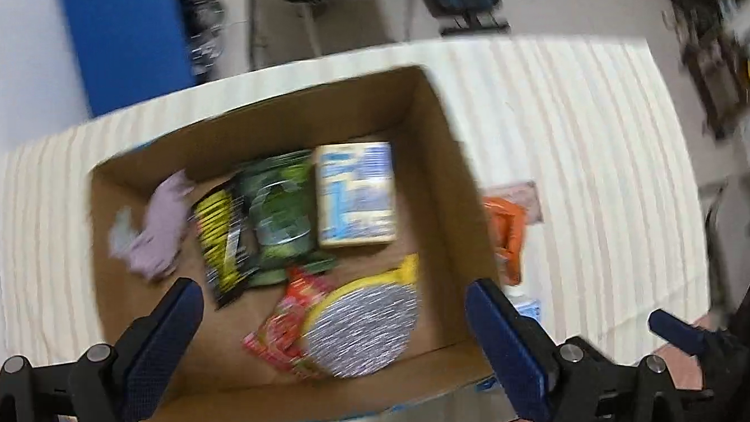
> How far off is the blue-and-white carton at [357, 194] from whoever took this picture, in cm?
31.4 cm.
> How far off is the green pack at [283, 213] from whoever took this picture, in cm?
32.7 cm.
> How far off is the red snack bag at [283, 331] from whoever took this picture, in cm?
31.6 cm.
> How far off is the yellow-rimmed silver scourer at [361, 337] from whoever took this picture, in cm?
27.1 cm.
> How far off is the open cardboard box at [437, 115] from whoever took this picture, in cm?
29.3 cm.
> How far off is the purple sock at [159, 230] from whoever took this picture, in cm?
33.6 cm.
